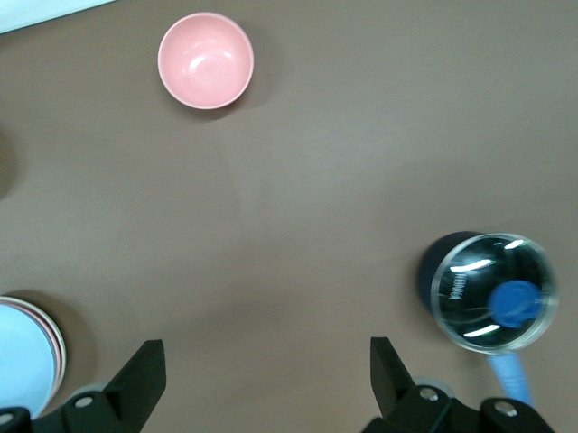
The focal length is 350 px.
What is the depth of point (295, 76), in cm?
54.2
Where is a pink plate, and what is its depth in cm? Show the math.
Position in the image: (205, 51)
Edge pixels: (158, 60), (253, 60)
Size in pixels = 253 - 158 = 95 px
Physical size ≈ 13.4 cm
Depth = focal length × physical size / size in pixels = 350 × 13.4 / 95 = 49.4 cm
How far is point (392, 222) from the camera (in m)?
0.556
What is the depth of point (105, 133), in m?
0.549
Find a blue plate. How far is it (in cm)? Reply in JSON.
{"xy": [27, 355], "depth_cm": 54.1}
